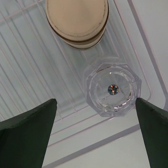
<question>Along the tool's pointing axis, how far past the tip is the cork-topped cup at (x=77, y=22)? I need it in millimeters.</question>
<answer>59 mm</answer>
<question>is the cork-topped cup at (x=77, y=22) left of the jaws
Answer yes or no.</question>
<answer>yes</answer>
